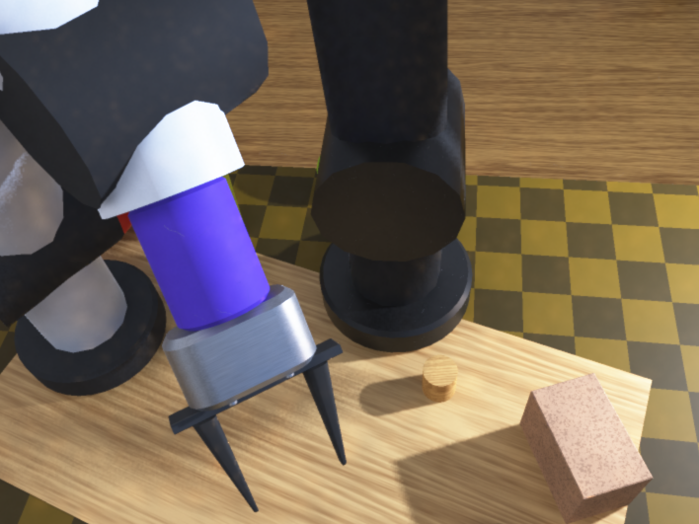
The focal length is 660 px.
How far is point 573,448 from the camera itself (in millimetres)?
479

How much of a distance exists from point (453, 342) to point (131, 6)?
0.42 meters

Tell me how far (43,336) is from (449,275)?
37.7cm

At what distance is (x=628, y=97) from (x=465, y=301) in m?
1.44

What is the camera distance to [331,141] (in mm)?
468

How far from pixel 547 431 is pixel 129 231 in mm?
475

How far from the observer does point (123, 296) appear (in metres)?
0.62

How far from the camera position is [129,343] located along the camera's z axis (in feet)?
1.94

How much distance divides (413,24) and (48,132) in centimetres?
20.1

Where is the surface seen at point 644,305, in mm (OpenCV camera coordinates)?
(275, 40, 620)

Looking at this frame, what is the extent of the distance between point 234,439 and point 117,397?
0.394 ft

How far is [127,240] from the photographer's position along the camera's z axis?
0.71m

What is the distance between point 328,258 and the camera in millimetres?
634

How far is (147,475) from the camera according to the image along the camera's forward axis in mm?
556

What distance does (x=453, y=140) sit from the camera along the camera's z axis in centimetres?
46.6

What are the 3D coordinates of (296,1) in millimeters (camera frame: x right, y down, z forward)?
(-174, -859, 2177)

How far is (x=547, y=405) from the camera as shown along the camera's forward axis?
0.50 meters

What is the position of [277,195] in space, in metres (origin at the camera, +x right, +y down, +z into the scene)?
(-0.080, -0.074, 0.735)
